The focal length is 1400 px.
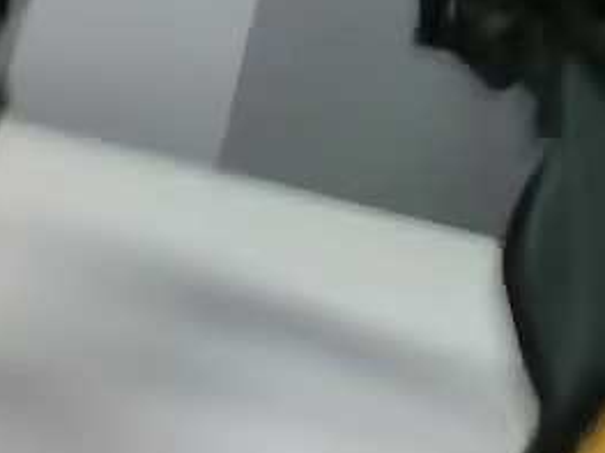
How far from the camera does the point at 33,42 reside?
3.072 feet

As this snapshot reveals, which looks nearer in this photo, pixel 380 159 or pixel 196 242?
pixel 196 242

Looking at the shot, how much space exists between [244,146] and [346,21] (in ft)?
0.39

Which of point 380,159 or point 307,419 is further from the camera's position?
point 380,159

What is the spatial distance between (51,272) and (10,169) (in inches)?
4.85

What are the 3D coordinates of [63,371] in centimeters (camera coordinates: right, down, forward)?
(-10.7, 6.5, 63.0)

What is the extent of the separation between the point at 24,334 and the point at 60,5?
13.47 inches

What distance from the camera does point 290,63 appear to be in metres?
1.00

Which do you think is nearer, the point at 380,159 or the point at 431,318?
the point at 431,318

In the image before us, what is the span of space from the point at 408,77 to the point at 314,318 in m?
0.34

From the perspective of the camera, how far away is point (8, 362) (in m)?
0.62

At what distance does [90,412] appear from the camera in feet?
1.98

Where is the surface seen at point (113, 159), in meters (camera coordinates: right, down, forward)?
(-0.116, -0.041, 0.858)

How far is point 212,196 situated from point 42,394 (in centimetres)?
26.0

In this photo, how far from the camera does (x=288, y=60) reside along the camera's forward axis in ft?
3.29

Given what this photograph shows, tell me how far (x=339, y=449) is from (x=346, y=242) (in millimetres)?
221

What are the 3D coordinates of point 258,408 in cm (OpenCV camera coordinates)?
(-2.0, 8.3, 64.1)

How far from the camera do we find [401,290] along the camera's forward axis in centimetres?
78.6

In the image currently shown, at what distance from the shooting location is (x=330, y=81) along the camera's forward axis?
1.02 m

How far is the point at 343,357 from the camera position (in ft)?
2.30

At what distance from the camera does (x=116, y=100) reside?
3.159ft
